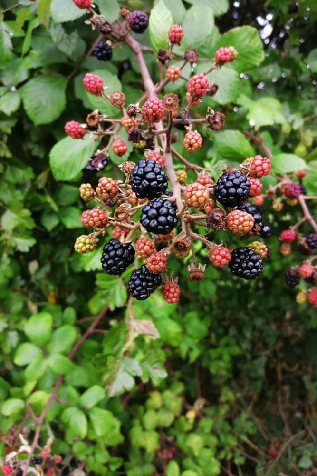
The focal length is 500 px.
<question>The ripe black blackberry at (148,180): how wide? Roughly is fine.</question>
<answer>17 mm.</answer>
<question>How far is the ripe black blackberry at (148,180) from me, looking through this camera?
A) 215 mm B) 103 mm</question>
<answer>A)</answer>
